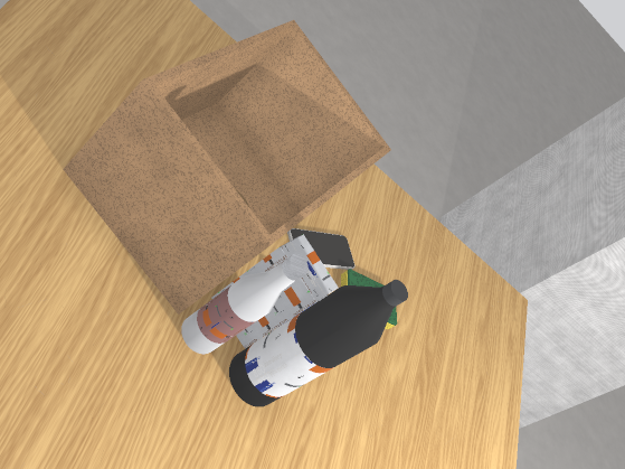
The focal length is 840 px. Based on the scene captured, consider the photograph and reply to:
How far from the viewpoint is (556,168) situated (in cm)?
269.0

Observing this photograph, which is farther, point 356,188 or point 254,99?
point 356,188

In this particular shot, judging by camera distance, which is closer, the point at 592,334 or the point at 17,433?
the point at 17,433

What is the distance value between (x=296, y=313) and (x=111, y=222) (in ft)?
0.96

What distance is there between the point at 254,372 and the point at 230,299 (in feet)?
0.40

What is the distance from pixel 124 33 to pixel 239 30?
4.867 ft

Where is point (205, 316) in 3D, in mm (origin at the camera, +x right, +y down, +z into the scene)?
(-148, 113, 1158)

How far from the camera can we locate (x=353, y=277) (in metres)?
1.47

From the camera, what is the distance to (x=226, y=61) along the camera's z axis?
1.24 meters

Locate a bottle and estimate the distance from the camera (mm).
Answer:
(314, 341), 1093 mm

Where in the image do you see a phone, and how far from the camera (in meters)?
(328,247), 1.486 meters

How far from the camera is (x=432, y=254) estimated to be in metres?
1.71

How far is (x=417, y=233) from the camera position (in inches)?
67.31

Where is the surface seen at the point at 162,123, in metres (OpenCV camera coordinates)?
(-0.189, -0.140, 1.077)

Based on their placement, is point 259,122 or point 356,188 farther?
point 356,188

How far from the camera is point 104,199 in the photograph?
1.18 m

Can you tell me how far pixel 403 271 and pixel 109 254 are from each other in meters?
0.63

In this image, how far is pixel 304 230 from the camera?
57.80 inches

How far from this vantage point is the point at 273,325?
3.969ft
